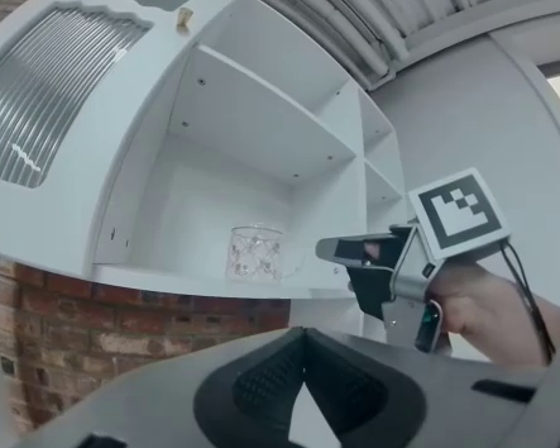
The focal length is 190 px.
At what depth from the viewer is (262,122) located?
1.198ft

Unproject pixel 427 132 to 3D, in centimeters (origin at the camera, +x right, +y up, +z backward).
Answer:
(84.8, 55.7, -86.8)

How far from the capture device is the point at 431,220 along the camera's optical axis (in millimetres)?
121

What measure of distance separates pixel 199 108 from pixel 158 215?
233 millimetres

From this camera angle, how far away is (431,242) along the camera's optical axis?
0.378 ft

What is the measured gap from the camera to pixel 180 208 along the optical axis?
40.9cm

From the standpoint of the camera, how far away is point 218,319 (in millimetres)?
476

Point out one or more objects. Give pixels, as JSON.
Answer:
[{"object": "cup", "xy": [257, 251]}]

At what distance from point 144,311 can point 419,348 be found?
1.703 feet

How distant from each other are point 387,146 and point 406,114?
64.7cm

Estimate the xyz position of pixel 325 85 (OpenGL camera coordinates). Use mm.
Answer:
(140, 466, -551)

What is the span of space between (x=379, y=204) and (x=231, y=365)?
27.72 inches

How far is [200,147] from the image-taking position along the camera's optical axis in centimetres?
45.1

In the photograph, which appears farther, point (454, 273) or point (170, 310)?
point (170, 310)

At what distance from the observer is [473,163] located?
64.8 centimetres

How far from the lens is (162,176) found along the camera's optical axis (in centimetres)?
39.4

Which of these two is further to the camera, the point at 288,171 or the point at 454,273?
the point at 288,171

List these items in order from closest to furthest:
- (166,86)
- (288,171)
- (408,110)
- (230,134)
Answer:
(166,86)
(230,134)
(288,171)
(408,110)
